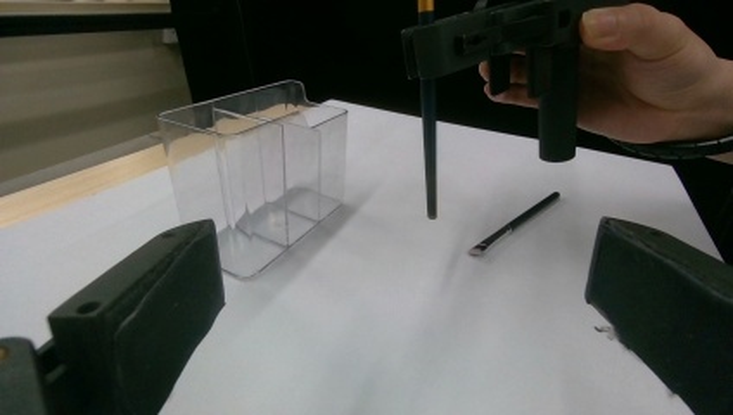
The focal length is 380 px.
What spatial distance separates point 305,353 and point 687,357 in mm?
172

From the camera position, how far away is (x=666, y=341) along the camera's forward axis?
0.068 m

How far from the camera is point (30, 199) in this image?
0.351 m

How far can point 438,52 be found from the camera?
17.3 cm

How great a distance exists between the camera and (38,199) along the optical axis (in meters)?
0.352

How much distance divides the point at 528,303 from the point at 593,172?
0.273 m

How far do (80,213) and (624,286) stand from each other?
361mm

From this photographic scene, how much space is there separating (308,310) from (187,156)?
115mm

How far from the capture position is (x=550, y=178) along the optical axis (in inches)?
16.39

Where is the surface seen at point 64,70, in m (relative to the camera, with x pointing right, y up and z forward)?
(-0.996, 0.454, 1.225)

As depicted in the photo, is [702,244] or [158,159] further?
[158,159]

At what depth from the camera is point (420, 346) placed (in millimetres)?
211

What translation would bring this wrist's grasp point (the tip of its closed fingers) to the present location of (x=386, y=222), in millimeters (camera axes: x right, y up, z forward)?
(7, -5, 207)

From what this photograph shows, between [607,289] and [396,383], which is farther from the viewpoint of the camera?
[396,383]

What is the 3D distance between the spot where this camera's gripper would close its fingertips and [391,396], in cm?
11.0

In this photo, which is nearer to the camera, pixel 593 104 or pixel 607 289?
pixel 607 289

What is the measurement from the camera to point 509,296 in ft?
0.821

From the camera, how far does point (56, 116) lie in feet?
4.068

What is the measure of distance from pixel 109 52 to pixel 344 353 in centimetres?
157.9

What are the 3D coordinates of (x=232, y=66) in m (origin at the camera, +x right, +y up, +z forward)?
(-0.466, 0.490, 1.294)

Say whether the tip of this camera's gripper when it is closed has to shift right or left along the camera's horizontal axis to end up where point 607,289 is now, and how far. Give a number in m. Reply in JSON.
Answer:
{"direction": "right", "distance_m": 0.042}

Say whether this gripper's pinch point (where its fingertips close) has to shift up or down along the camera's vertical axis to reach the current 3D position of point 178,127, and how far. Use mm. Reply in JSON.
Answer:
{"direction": "up", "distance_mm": 52}

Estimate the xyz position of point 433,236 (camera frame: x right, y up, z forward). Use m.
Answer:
(0.054, -0.023, 0.306)

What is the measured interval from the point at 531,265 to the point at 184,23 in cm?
127.2

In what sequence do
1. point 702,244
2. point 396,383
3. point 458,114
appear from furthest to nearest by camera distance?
point 458,114 → point 702,244 → point 396,383

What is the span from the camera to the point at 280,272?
0.843 ft

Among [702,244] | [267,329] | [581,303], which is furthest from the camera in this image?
[702,244]
